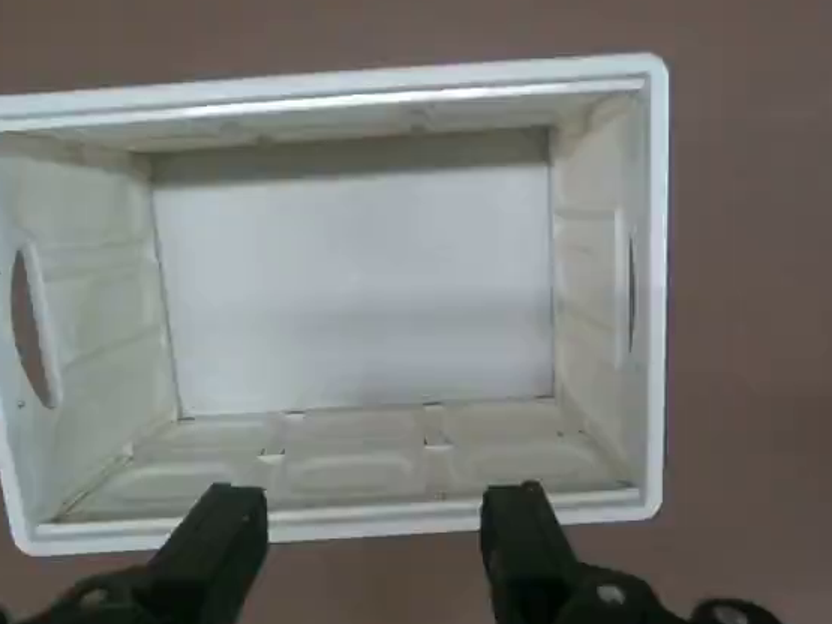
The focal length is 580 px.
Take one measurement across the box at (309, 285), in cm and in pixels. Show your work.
Physical size ~ 27.7 cm
Edge pixels: (297, 76), (325, 537)
Size in pixels = sqrt((325 - 297)**2 + (537 - 76)**2) = 462 px
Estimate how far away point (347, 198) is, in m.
0.521
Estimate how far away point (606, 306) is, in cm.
41.6
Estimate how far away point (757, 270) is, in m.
0.560
